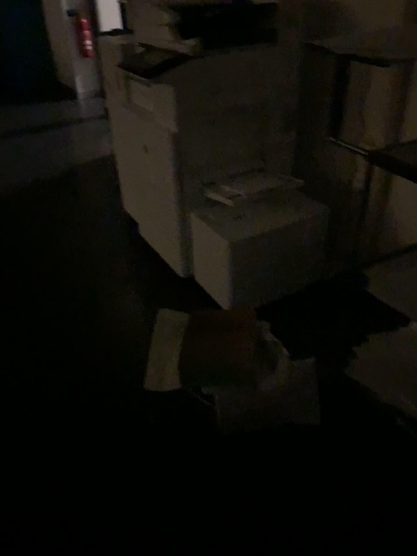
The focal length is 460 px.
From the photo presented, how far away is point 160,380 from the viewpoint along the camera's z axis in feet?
4.97

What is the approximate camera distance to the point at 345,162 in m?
2.15

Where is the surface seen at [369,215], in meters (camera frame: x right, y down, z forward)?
(0.75, -0.26, 2.14)

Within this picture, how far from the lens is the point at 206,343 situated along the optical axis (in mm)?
1572

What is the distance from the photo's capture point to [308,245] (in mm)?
2135

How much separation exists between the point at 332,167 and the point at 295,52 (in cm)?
55

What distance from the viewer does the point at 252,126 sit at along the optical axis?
2.01 metres

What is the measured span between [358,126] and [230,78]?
569mm

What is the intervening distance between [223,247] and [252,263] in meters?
0.14

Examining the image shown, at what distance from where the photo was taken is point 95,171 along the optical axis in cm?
361

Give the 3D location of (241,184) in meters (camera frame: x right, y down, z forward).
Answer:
(0.15, -0.38, 2.03)

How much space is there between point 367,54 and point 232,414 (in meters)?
1.43

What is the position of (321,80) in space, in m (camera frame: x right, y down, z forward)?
(0.51, -0.86, 2.07)

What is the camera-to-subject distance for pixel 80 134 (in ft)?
14.7

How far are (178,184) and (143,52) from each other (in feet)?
2.16

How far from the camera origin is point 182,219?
2078mm

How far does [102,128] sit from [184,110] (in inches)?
115

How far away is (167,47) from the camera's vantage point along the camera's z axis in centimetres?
191
